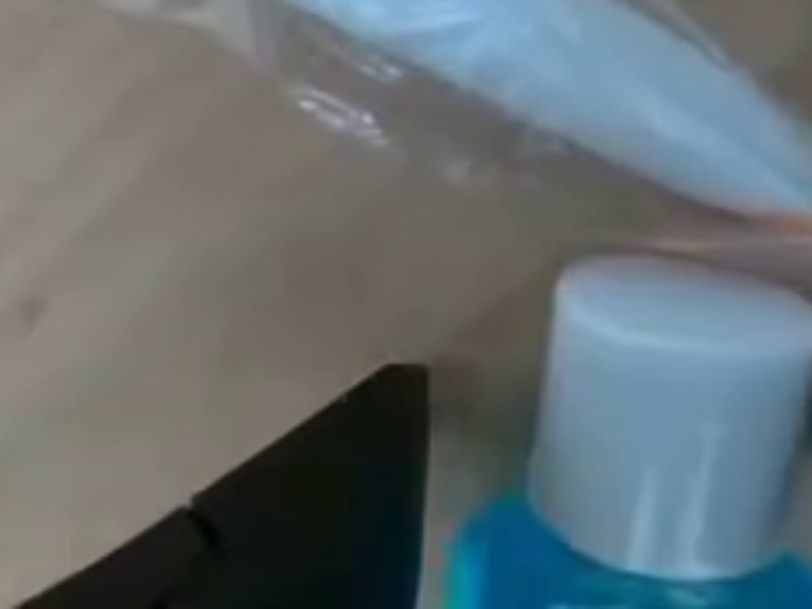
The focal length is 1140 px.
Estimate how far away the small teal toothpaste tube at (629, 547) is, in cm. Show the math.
True size ≈ 2.9 cm
Edges: (466, 533), (807, 564)
Size in pixels = √((807 - 466)² + (564 - 533)²) = 342 px
Depth = focal length · true size / size in pixels = 1140 · 2.9 / 342 = 9.7 cm
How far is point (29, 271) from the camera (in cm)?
9.7
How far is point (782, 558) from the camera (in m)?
0.09
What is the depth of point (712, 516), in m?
0.09
